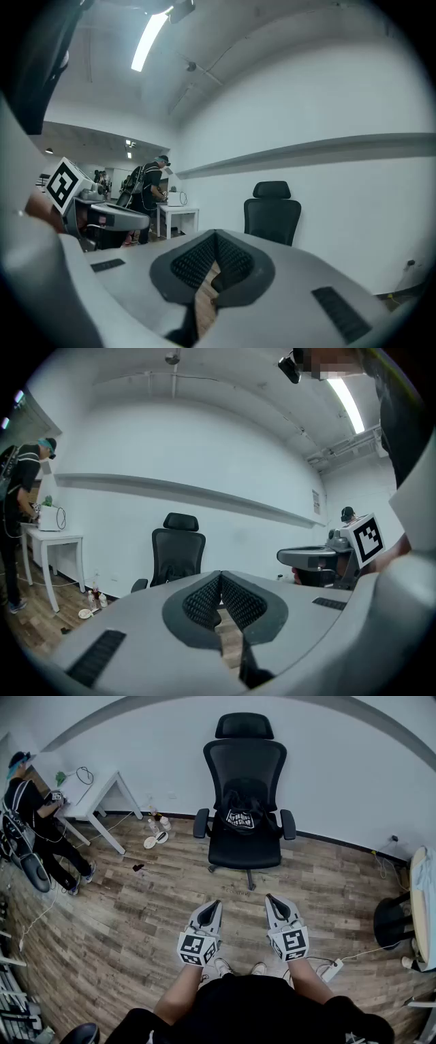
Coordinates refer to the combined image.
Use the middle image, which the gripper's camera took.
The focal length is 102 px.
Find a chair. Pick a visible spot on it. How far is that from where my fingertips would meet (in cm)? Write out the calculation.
Where the fingertips would meet: pixel (225, 568), depth ≈ 11.0 cm
Chair: pixel (175, 551), depth ≈ 90.1 cm
Forward = object depth - fingertip depth = 90.1 - 11.0 = 79.1 cm
Right of the fingertips ≈ -41.1 cm
Down from the fingertips ≈ 22.8 cm
Total distance = sqrt(forward^2 + right^2 + down^2) = sqrt(79.1^2 + (-41.1)^2 + 22.8^2) = 92.0 cm
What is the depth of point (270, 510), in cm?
147.2
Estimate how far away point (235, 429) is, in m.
1.23
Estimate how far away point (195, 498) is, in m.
1.12
